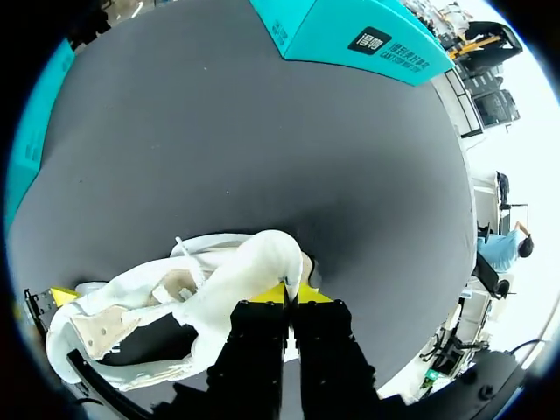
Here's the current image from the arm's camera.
**Question:** Camera distance of the white tongue at 250,266? In inches, please.
**Answer:** around 4.8 in

**Question:** Which lies at a shorter distance from the camera: the surface at 184,186 or the surface at 307,201?
**Answer:** the surface at 184,186

**Question:** What's the spatial distance between the white tongue at 250,266 and the surface at 352,209? In inches, please.
**Answer:** around 5.3 in

**Question:** State how much farther from the camera the surface at 428,157 is than the surface at 352,209. In inches, please.
**Answer:** around 2.9 in

**Question:** Nearer to camera: the surface at 270,105, or the surface at 188,202?
**Answer:** the surface at 188,202

